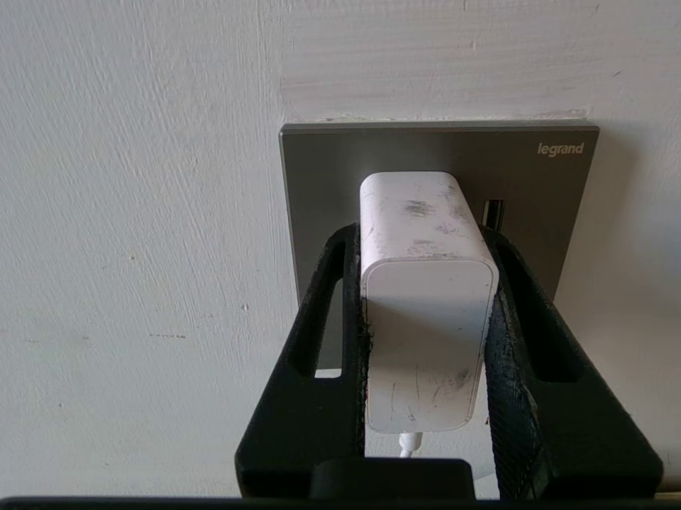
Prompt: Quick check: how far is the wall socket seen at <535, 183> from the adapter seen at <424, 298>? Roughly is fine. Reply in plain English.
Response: The distance is about 2 inches.

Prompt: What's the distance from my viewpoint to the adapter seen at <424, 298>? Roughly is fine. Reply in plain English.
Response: About 4 inches from the camera.

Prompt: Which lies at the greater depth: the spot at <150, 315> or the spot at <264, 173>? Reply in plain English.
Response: The spot at <150, 315> is the farther one.

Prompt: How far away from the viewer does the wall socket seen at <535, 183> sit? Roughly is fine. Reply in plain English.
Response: I'd estimate 5 inches.

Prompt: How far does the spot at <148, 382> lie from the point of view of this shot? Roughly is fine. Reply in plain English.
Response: I'd estimate 7 inches.

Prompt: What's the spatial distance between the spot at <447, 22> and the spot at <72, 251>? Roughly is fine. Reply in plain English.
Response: The distance is about 5 inches.

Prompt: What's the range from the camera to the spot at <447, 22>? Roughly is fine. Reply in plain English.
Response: Maybe 4 inches.

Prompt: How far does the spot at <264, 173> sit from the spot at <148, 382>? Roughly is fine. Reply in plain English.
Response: Around 4 inches, point to point.

